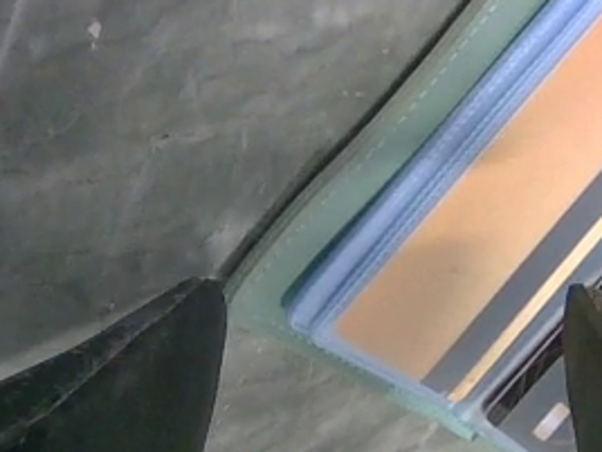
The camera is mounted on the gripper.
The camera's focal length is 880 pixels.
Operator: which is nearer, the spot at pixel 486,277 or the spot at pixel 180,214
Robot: the spot at pixel 180,214
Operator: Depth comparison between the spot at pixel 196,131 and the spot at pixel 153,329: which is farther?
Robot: the spot at pixel 196,131
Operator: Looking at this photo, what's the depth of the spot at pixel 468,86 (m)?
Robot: 0.171 m
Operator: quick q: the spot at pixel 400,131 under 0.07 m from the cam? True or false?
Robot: false
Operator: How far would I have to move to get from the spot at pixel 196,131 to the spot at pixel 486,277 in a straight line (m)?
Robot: 0.080 m
